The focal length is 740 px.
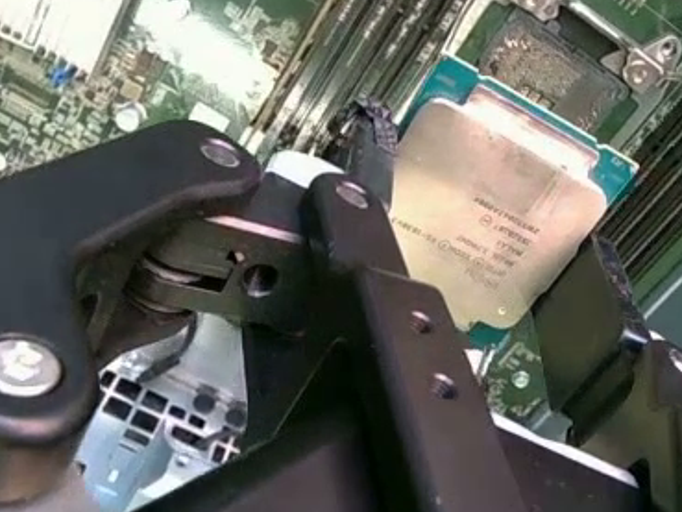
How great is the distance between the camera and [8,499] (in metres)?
0.065

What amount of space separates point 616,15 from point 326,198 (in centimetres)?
17.9

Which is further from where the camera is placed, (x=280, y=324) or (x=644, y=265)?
(x=644, y=265)

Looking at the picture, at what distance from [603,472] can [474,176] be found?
67mm

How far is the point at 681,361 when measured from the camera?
119 mm

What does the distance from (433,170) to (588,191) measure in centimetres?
3.1

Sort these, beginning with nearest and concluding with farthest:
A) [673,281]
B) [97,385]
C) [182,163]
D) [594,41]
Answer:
[97,385]
[182,163]
[594,41]
[673,281]

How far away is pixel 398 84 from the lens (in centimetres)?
26.2

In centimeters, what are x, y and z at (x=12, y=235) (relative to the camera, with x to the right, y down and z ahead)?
(-3.3, -0.2, 7.9)

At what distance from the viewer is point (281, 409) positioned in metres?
0.101

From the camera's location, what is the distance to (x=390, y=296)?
91 mm

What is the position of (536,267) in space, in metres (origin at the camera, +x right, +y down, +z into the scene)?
(0.041, 0.002, 0.151)

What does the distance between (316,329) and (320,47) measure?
0.179 m

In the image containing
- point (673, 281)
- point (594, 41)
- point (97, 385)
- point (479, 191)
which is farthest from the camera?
point (673, 281)

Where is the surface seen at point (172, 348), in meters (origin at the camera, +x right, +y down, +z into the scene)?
(-0.077, 0.043, 0.349)

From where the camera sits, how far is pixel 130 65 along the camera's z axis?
27.2 centimetres

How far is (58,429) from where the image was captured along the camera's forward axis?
6.4 cm

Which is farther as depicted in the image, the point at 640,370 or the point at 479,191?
the point at 479,191

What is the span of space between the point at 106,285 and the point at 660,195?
23.6cm

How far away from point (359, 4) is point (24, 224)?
0.191 metres

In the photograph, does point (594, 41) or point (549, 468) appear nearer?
point (549, 468)

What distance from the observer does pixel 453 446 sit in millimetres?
72

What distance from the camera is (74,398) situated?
0.216 feet
